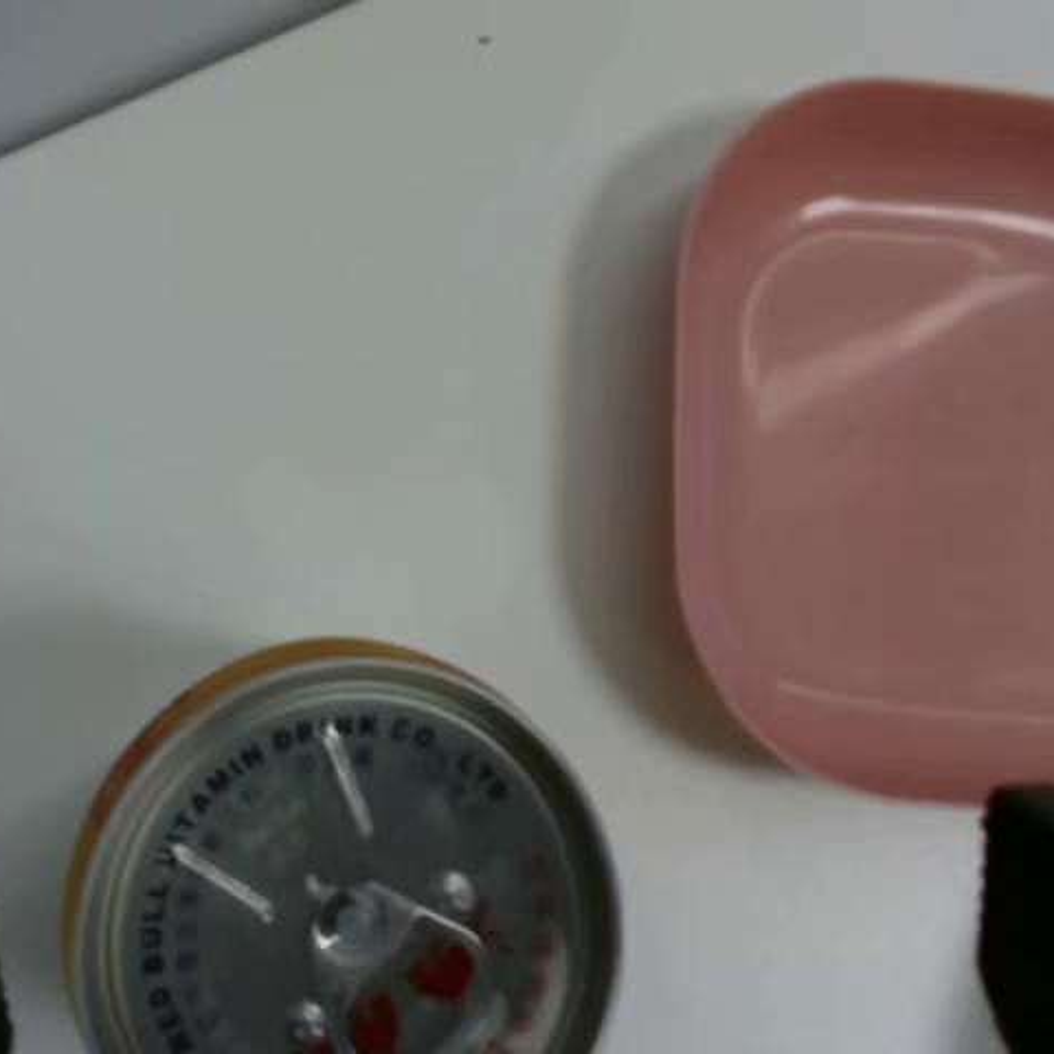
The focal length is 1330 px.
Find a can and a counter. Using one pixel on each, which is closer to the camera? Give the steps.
Can: at (341, 881), depth ≈ 14.2 cm
Counter: at (200, 328), depth ≈ 23.4 cm
Compare the depths: 14.2 < 23.4
Closer: can
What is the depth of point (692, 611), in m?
0.230
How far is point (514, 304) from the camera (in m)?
0.247
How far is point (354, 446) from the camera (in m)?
0.236
